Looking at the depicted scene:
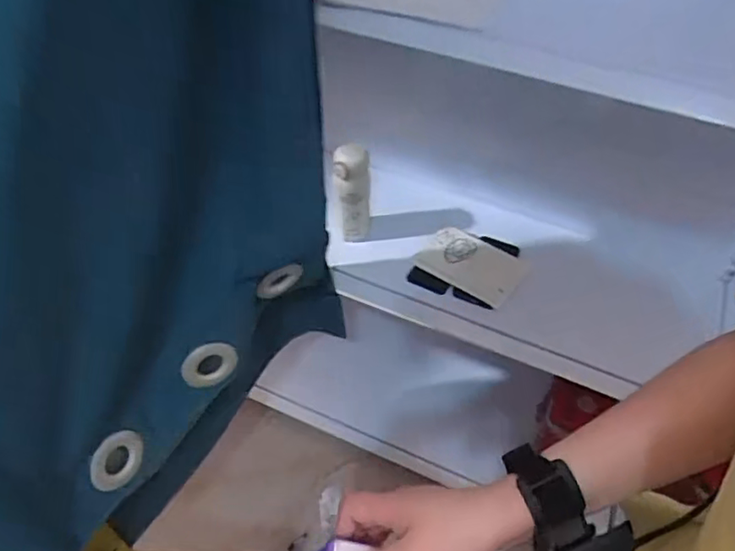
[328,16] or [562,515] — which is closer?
[562,515]

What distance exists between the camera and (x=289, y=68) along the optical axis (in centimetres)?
89.4

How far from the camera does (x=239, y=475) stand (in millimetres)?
1357

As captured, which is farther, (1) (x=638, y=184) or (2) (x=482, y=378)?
(2) (x=482, y=378)

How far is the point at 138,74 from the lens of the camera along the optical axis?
2.072 feet

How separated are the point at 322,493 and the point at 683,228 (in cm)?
89.6

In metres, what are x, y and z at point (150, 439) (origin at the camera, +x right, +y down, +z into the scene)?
(-0.296, 0.225, 0.825)

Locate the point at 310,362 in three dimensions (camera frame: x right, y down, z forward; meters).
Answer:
(-0.130, 0.199, 1.386)

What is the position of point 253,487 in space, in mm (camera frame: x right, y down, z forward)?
(-255, 472, 1344)

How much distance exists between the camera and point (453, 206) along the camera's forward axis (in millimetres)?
1198

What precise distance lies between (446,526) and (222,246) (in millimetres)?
578

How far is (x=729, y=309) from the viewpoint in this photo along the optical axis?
105.8cm

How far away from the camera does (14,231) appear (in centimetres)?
63.9

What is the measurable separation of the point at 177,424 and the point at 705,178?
90.6 centimetres

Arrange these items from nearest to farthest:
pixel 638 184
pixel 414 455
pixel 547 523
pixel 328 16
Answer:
pixel 547 523 < pixel 328 16 < pixel 638 184 < pixel 414 455

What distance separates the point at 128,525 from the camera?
94.4 centimetres

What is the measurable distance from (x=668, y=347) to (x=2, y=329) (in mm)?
1031

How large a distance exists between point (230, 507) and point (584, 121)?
1039 millimetres

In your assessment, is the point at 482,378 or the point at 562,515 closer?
the point at 562,515

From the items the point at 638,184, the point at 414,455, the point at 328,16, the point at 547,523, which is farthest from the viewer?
the point at 414,455

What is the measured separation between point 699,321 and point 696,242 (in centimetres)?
14.6

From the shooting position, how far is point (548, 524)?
15.02 inches

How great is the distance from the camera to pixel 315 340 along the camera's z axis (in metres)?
1.374
